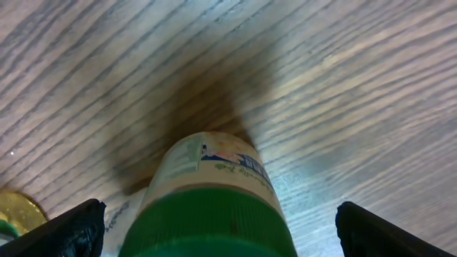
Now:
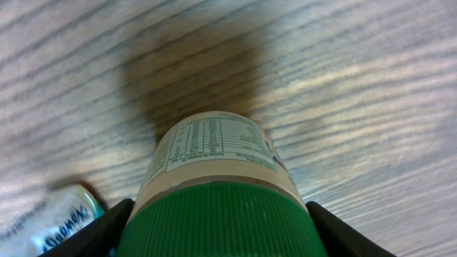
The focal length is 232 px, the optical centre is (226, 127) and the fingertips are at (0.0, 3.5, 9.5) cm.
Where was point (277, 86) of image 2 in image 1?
[312, 64]
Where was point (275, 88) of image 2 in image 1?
[311, 66]
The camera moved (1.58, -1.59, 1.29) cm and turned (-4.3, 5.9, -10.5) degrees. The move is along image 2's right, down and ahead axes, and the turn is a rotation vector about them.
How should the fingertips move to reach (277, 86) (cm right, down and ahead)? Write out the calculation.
Same point in image 1: (312, 64)
Lens distortion: small
Without the rotation = (312, 64) rotated by (4.3, -5.9, 10.5) degrees = (299, 62)
Parallax in y = 62 − 86 = -24 px
Pixels from centre = 62 − 127 = -65 px
Depth = (focal length × move down − pixels from centre × move ahead) ÷ parallax = (232 × (-1.59) − (-65) × 1.29) ÷ (-24) = (-368.88 − (-83.85)) ÷ (-24) = -285.03 ÷ (-24) = 11.9 cm
Right of the camera = (x − centre x) × depth ÷ focal length = (277 − 226) × 11.9 ÷ 232 = 2.6 cm
Down from the camera = (y − centre y) × depth ÷ focal length = (86 − 127) × 11.9 ÷ 232 = -2.1 cm
Offset = (right, down, depth) − fingertips = (2.6, -2.1, 11.9) − (0.0, 3.5, 9.5) = (2.6, -5.6, 2.4) cm
Between the fingers? no
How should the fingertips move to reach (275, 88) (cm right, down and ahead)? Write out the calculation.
Same point in image 1: (311, 66)
Lens distortion: small
Without the rotation = (311, 66) rotated by (4.3, -5.9, 10.5) degrees = (297, 64)
Parallax in y = 64 − 88 = -24 px
Pixels from centre = 64 − 127 = -63 px
Depth = (focal length × move down − pixels from centre × move ahead) ÷ parallax = (232 × (-1.59) − (-63) × 1.29) ÷ (-24) = (-368.88 − (-81.27)) ÷ (-24) = -287.61 ÷ (-24) = 12.0 cm
Right of the camera = (x − centre x) × depth ÷ focal length = (275 − 226) × 12.0 ÷ 232 = 2.5 cm
Down from the camera = (y − centre y) × depth ÷ focal length = (88 − 127) × 12.0 ÷ 232 = -2.0 cm
Offset = (right, down, depth) − fingertips = (2.5, -2.0, 12.0) − (0.0, 3.5, 9.5) = (2.5, -5.5, 2.5) cm
Between the fingers? no
